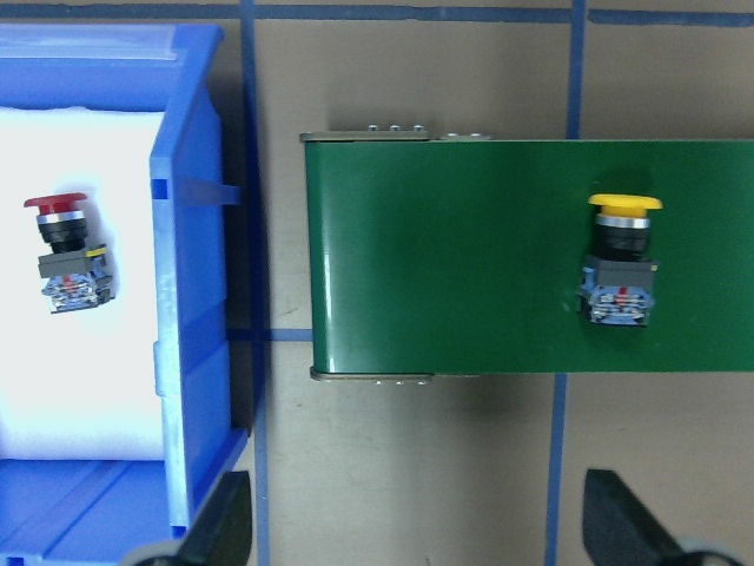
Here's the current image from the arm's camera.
Q: What planar nudge makes the fingers point straight at the yellow-capped button seen at (x=616, y=205)?
(A) right 13 centimeters, down 9 centimeters
(B) right 13 centimeters, up 9 centimeters
(C) left 13 centimeters, up 9 centimeters
(D) left 13 centimeters, down 9 centimeters
A: B
Q: With 41 centimeters more along my pointing direction, would I still be short of the yellow-capped button seen at (x=616, y=205)?
(A) Yes
(B) No
A: B
